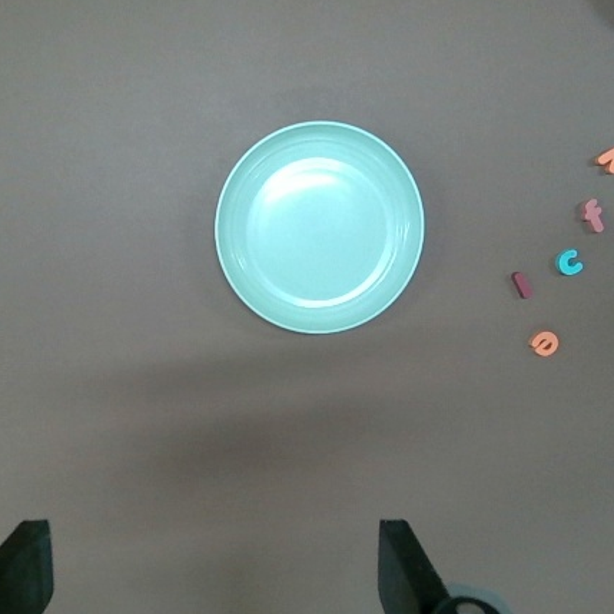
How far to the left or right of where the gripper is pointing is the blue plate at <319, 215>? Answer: 75 millimetres right
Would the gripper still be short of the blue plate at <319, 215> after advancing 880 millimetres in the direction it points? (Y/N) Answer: N
